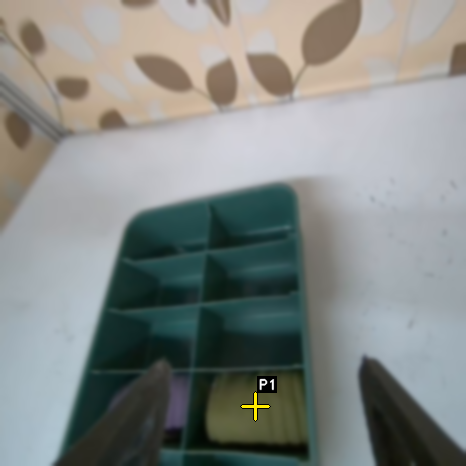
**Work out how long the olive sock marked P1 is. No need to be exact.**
9 cm

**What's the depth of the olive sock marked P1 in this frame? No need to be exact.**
23 cm

